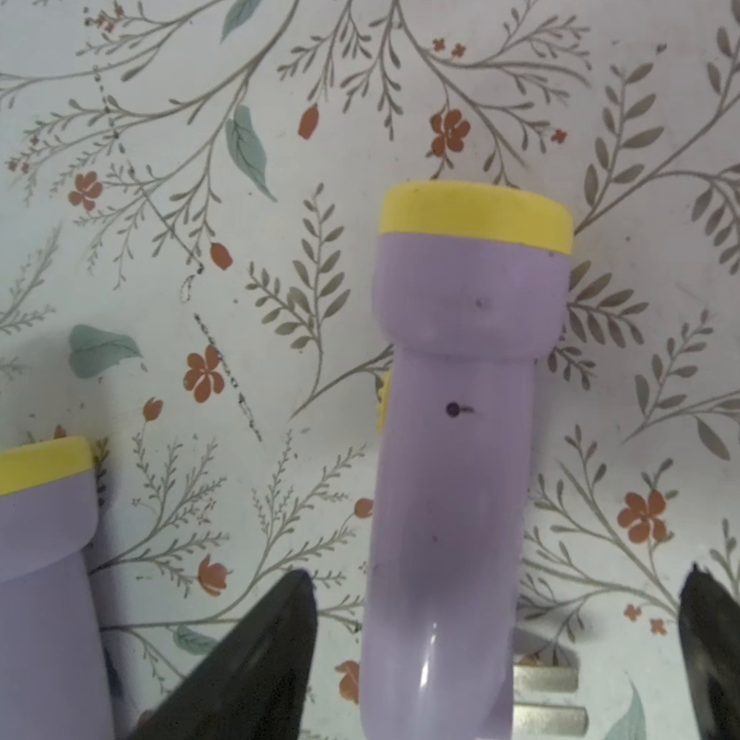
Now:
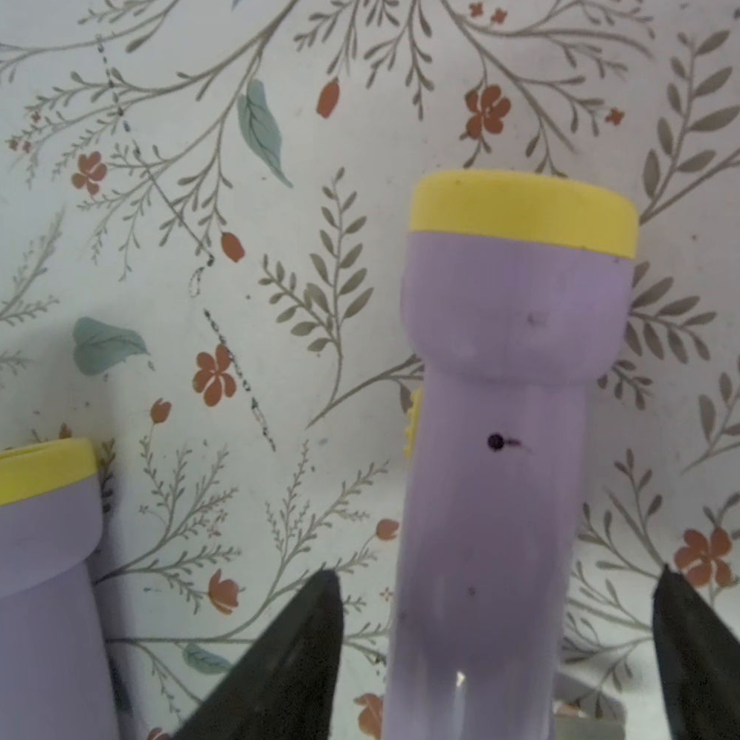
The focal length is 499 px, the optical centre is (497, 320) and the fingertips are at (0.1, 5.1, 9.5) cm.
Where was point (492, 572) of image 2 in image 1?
[451, 521]
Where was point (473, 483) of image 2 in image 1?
[434, 446]
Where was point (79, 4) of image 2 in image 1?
[77, 37]
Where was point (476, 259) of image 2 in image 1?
[435, 255]
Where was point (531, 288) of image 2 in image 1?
[481, 278]
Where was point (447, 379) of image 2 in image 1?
[412, 358]
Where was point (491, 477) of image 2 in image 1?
[450, 441]
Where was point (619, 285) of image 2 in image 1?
[557, 275]
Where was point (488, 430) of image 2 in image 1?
[446, 400]
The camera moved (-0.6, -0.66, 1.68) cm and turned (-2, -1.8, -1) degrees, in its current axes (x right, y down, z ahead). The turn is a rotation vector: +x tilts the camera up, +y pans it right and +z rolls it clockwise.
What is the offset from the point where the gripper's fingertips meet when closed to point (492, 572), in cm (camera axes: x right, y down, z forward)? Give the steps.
Match in image 1: (451, 521)
Lens distortion: small
Without the rotation = (451, 521) rotated by (2, 1.8, 1) degrees = (464, 500)
Shift in y = 500 - 572 = -72 px
Pixels from centre = 500 - 320 = 180 px
Depth = (focal length × move down - pixels from centre × move ahead) / shift = (499 × (-0.66) - 180 × 1.68) / (-72) = (-329.34 - 302.4) / (-72) = -631.74 / (-72) = 8.8 cm
Right of the camera ≈ -0.1 cm
Down from the camera ≈ 4.1 cm
From the fingertips = (right, down, depth) - fingertips = (-0.1, 4.1, 8.8) - (0.1, 5.1, 9.5) = (-0.2, -1.0, -0.7) cm
Between the fingers? maybe
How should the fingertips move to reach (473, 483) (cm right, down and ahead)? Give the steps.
Match in image 1: (434, 446)
Lens distortion: small
Without the rotation = (434, 446) rotated by (2, 1.8, 1) degrees = (448, 426)
Shift in y = 426 - 483 = -57 px
Pixels from centre = 426 - 320 = 106 px
Depth = (focal length × move down - pixels from centre × move ahead) / shift = (499 × (-0.66) - 106 × 1.68) / (-57) = (-329.34 - 178.08) / (-57) = -507.42 / (-57) = 8.9 cm
Right of the camera ≈ -0.4 cm
Down from the camera ≈ 2.7 cm
From the fingertips = (right, down, depth) - fingertips = (-0.4, 2.7, 8.9) - (0.1, 5.1, 9.5) = (-0.5, -2.4, -0.6) cm
Between the fingers? no
